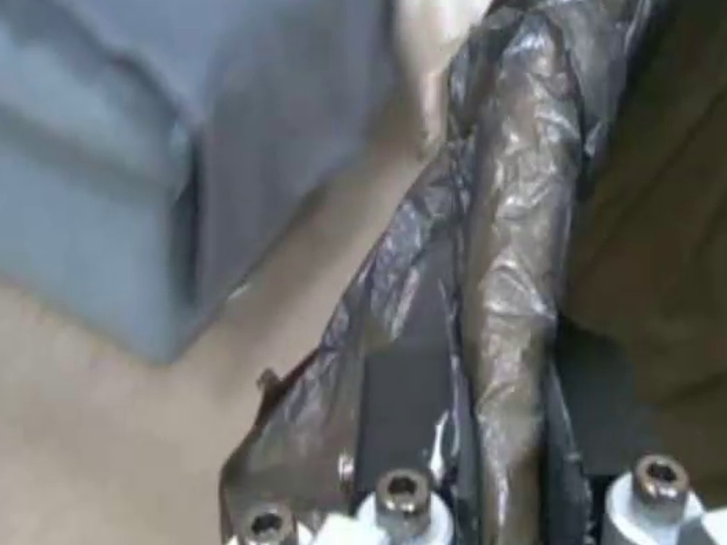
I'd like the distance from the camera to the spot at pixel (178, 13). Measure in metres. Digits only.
0.510
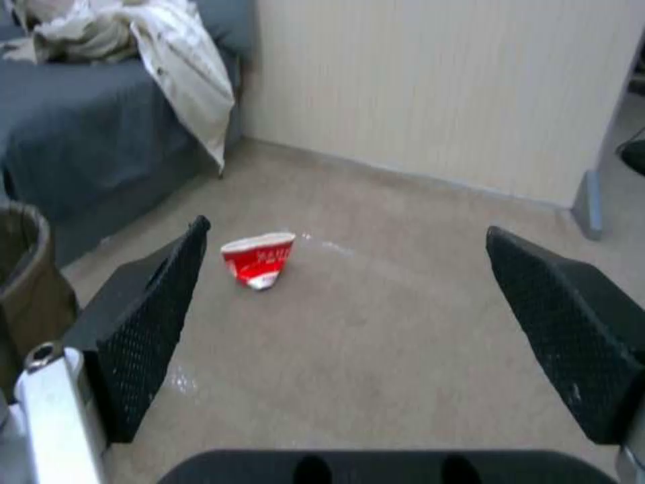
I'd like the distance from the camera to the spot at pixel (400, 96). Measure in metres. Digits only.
1.080
